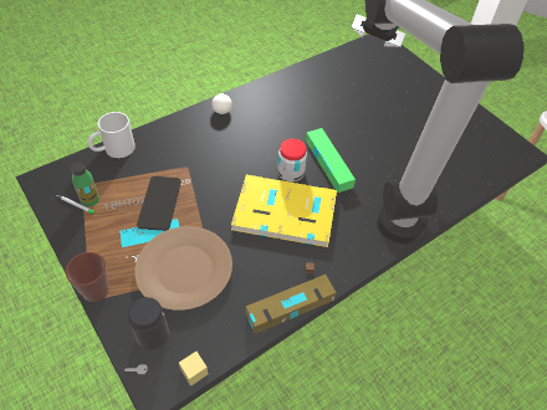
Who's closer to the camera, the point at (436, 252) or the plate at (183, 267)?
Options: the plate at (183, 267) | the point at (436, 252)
the plate at (183, 267)
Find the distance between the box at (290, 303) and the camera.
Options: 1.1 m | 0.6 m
1.1 m
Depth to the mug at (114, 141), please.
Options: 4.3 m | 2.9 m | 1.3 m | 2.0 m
1.3 m
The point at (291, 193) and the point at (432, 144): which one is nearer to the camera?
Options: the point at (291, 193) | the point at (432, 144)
the point at (432, 144)
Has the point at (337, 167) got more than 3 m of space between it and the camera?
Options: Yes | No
No
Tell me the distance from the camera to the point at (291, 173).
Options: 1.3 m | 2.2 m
1.3 m
